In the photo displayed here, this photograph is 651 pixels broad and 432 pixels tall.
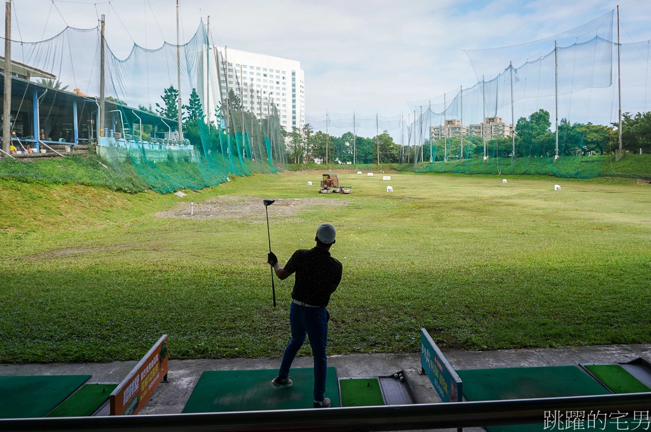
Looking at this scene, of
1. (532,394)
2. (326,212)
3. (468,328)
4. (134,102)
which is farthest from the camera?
(134,102)

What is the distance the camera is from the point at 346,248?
9.20 metres

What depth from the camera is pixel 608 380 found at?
3.74m

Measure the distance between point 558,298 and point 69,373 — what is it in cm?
521

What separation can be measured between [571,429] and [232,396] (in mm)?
2680

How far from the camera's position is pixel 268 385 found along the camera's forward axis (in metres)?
3.73

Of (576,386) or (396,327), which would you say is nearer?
(576,386)

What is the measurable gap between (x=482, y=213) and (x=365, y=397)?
1178 cm

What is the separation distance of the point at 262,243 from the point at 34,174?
6802mm

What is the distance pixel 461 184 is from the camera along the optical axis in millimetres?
29047

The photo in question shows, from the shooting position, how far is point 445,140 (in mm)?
49031

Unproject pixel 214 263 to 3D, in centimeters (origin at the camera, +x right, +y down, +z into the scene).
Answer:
(-177, 76, 782)

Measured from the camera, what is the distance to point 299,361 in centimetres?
425

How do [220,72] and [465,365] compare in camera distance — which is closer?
[465,365]

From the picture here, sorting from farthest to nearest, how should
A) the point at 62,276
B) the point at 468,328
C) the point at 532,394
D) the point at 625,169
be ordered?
the point at 625,169 > the point at 62,276 > the point at 468,328 > the point at 532,394

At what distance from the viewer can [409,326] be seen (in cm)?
497

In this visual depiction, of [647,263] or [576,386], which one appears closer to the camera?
[576,386]

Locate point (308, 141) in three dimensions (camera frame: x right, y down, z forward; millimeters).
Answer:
(-2774, -11801, 77875)

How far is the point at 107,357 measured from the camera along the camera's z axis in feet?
13.9

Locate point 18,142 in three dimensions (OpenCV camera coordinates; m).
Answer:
(-8.71, -2.09, 13.94)

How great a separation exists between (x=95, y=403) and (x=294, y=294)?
1606mm

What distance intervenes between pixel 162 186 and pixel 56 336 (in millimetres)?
12516

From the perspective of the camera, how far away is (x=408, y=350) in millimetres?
4402
